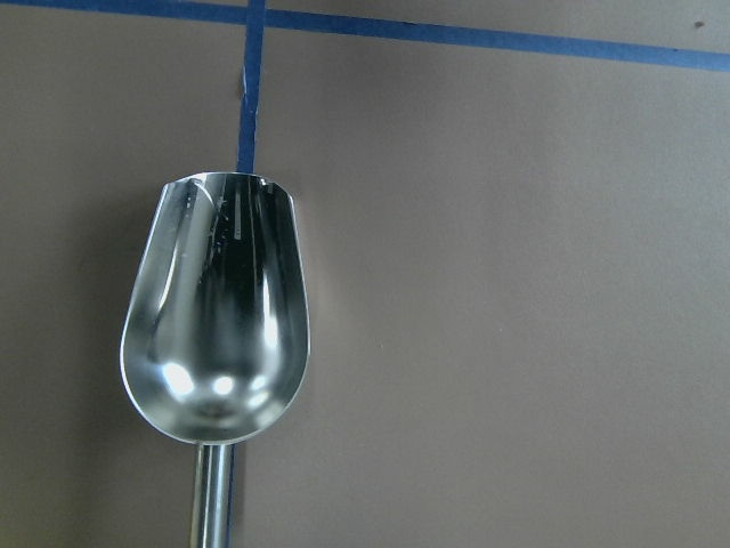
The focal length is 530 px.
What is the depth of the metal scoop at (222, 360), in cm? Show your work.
Physical size ≈ 9.7 cm
Edges: (122, 338), (301, 379)
Size in the image = √((301 - 122)² + (379 - 338)²) = 184 px
Depth = focal length · physical size / size in the image = 530 · 9.7 / 184 = 27.9 cm
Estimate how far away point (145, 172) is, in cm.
31.1
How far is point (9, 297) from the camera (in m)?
0.32
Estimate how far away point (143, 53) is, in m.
0.30
